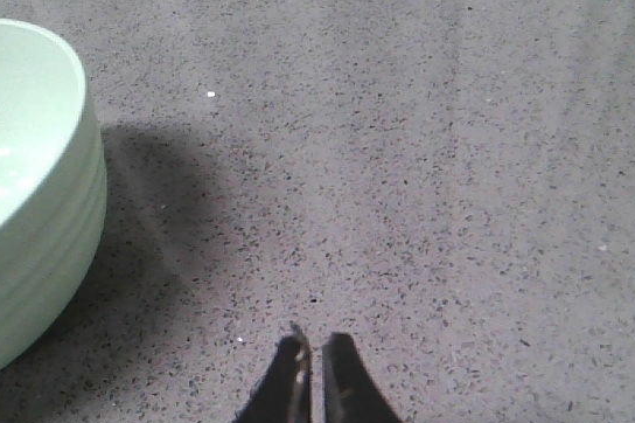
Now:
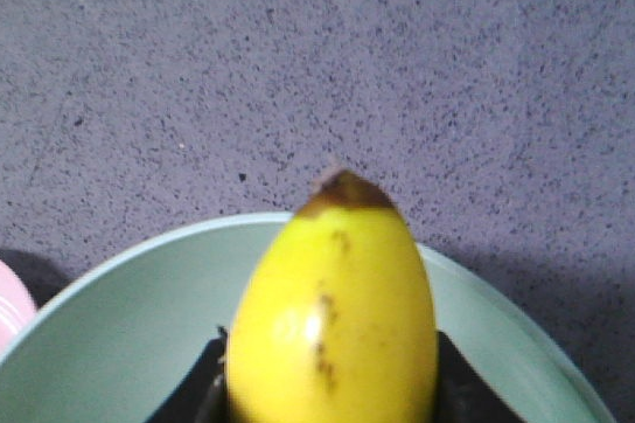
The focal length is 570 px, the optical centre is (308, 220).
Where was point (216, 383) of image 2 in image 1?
on the gripper
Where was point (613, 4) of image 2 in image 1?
[212, 7]
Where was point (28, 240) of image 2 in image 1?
out of view
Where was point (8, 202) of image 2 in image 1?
out of view
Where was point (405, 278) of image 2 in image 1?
out of view
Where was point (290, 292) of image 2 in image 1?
out of view
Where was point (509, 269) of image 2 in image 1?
[132, 129]
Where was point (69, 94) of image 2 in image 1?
out of view
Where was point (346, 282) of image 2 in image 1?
out of view
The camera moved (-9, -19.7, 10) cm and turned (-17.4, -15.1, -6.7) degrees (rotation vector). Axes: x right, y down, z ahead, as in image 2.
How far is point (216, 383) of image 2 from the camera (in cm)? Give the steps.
Match in image 1: it moves with the camera, so can't triangulate
Depth ≈ 9.4 cm
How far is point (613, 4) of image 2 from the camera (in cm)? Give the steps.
Match in image 1: (212, 7)
Lens distortion: small
Corrected for the turn = (212, 7) rotated by (17.4, 15.1, 6.7) degrees = (402, -225)
Shift in y = -225 - 4 = -229 px
Pixels from centre = -225 - 220 = -445 px
Depth = (focal length × move down - pixels from centre × move ahead) / shift = (570 × (-19.7) - (-445) × 10) / (-229) = (-11229 - (-4450)) / (-229) = -6779 / (-229) = 29.6 cm
